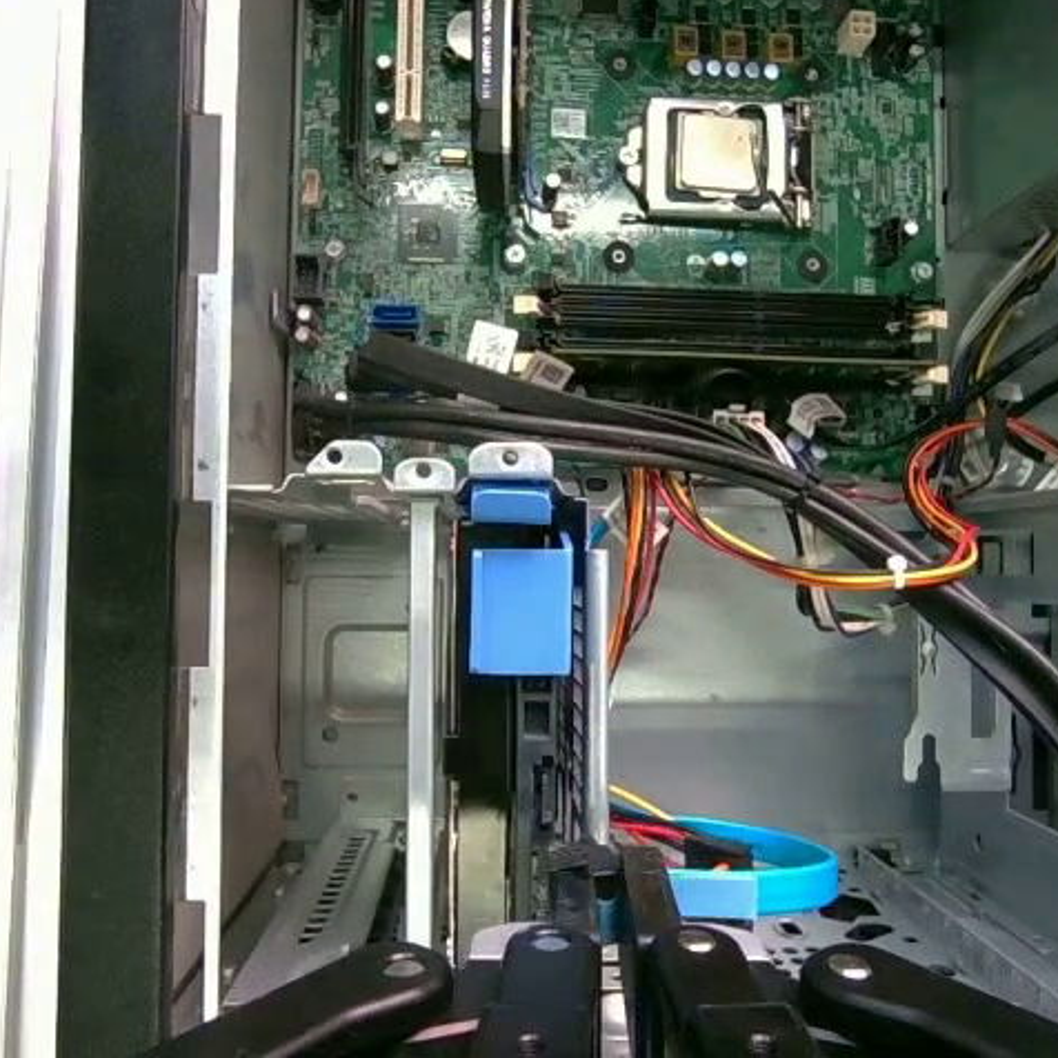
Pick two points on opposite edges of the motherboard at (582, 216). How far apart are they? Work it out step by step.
Actual size ≈ 24.5 cm
Edges: (294, 216), (934, 216)
Apparent size = 934 − 294 = 640 px
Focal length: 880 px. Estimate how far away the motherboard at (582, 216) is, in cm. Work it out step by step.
Depth = focal length × actual size / apparent size = 880 × 24.5 / 640 = 33.7 cm
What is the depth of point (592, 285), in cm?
32.2
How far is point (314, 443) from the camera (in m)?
0.309
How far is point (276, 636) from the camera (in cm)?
31.8
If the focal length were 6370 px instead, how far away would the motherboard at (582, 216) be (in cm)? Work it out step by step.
Depth = focal length × actual size / apparent size = 6370 × 24.5 / 640 = 243.9 cm
